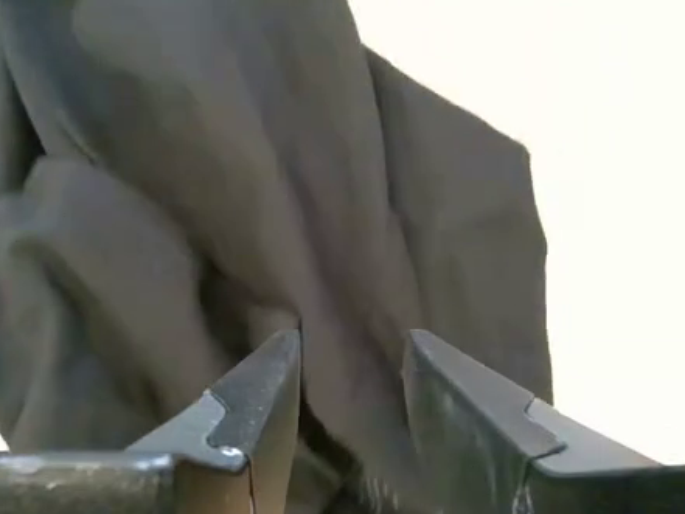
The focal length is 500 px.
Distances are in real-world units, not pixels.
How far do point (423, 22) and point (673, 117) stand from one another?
0.099 metres

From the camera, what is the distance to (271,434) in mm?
70

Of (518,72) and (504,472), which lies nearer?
(504,472)

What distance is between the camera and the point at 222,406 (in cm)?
6.7

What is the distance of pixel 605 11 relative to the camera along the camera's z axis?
0.201 m

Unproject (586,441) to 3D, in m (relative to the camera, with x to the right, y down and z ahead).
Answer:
(0.029, 0.023, 0.064)

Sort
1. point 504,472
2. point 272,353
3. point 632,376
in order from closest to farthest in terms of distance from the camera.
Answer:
point 504,472
point 272,353
point 632,376

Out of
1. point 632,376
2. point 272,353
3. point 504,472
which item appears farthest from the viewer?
point 632,376

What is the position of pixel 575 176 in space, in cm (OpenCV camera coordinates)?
(8.4, -2.9, 19.3)

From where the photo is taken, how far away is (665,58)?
0.638 ft

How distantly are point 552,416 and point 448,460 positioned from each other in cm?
1.9

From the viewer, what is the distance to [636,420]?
0.581ft

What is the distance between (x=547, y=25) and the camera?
20.4 centimetres

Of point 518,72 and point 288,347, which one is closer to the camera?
point 288,347

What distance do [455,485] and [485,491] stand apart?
0.010 meters

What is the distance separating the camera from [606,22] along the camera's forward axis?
7.88 inches

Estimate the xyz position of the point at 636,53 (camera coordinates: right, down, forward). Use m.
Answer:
(0.107, -0.075, 0.197)

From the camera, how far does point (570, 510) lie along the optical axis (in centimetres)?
5.1

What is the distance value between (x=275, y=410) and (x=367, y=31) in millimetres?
186

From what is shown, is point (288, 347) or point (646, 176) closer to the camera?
point (288, 347)

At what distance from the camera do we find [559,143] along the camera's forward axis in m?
0.196

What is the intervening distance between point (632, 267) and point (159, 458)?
18.9 centimetres
